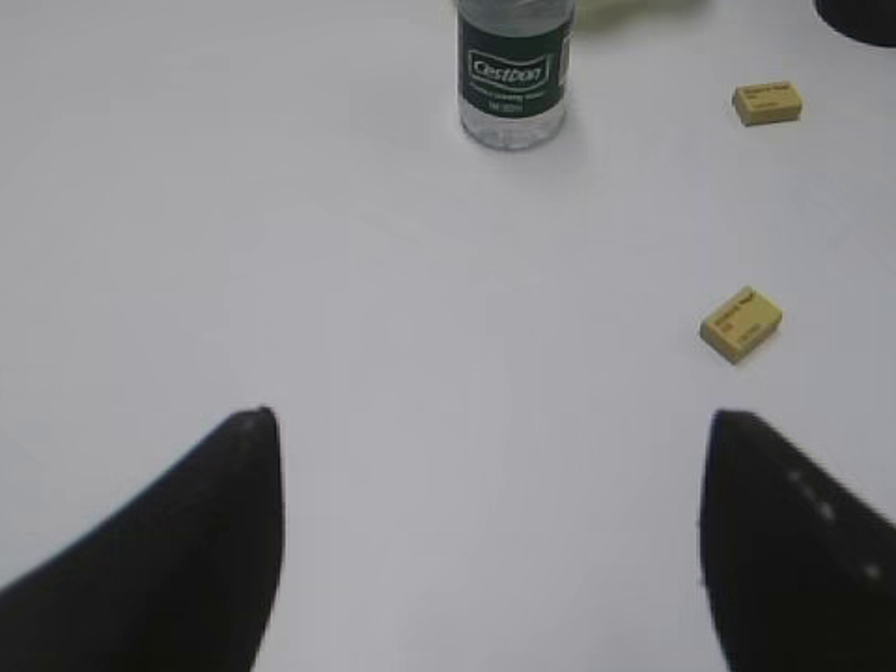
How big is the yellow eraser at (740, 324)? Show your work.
Physical size ≈ 3.3 cm
Edges: (714, 348), (768, 299)
Size in pixels = √((768 - 714)² + (348 - 299)²) = 73 px
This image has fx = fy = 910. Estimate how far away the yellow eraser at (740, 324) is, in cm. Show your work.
Distance = focal length · physical size / size in pixels = 910 · 3.3 / 73 = 41.1 cm
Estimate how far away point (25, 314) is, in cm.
41.0
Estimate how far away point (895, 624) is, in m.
0.07
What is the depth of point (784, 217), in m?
0.46
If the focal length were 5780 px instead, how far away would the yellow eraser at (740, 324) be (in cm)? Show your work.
Distance = focal length · physical size / size in pixels = 5780 · 3.3 / 73 = 261.3 cm
